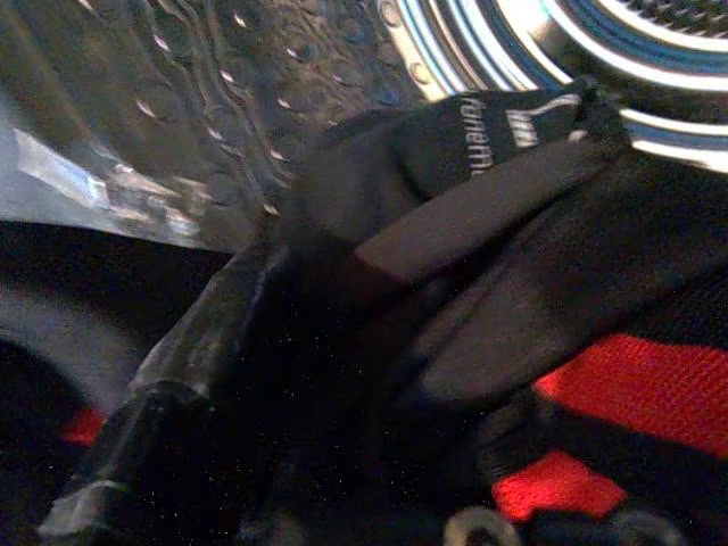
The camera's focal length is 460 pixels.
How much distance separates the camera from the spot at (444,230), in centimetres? 8.4 cm
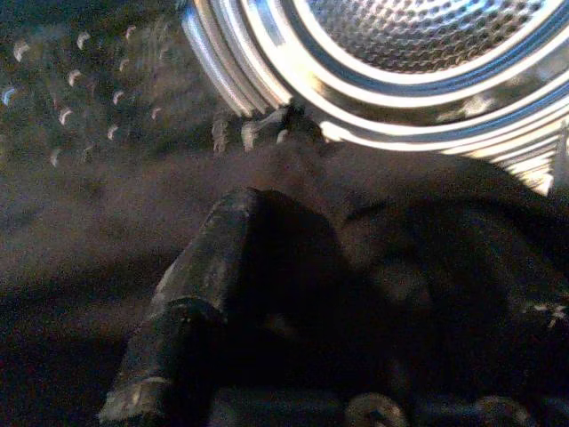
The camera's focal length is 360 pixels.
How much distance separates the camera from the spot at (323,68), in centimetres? 50.0 cm
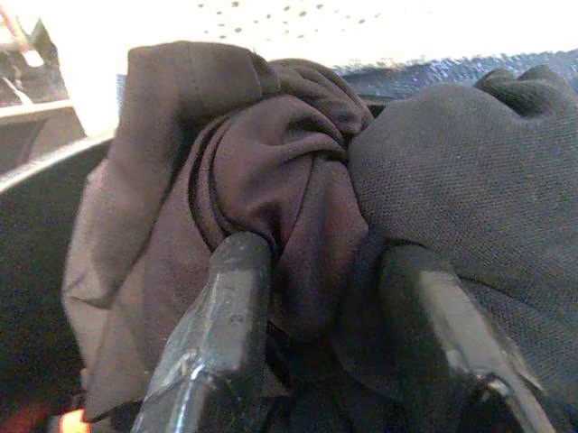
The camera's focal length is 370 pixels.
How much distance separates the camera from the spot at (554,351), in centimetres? 8.8 cm
